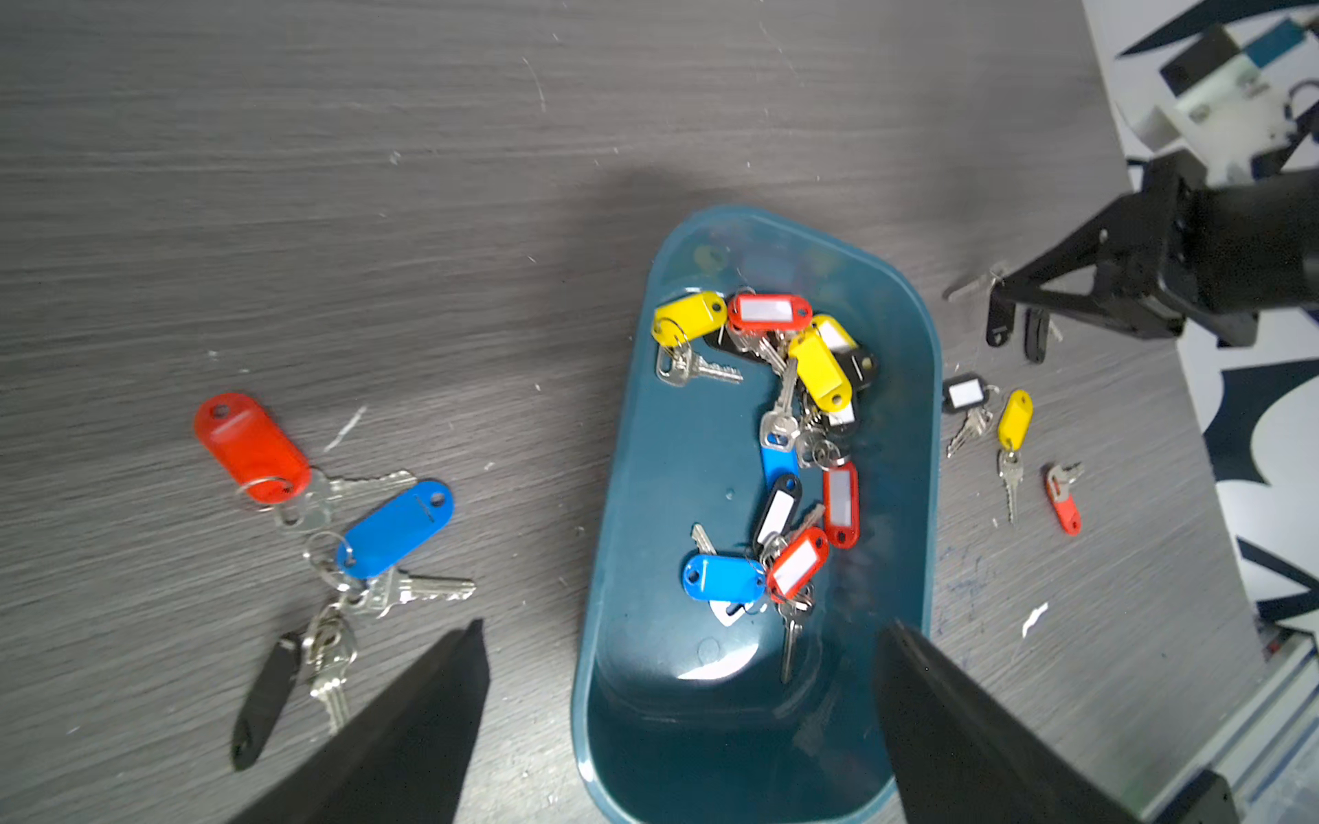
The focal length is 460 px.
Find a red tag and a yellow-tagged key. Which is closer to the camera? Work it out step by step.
Red tag: at (249, 444), depth ~ 18.6 cm
Yellow-tagged key: at (821, 375), depth ~ 26.8 cm
Comparison: 18.6 < 26.8
Answer: red tag
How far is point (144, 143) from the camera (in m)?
0.19
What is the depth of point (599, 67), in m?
0.27
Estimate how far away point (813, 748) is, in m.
0.24
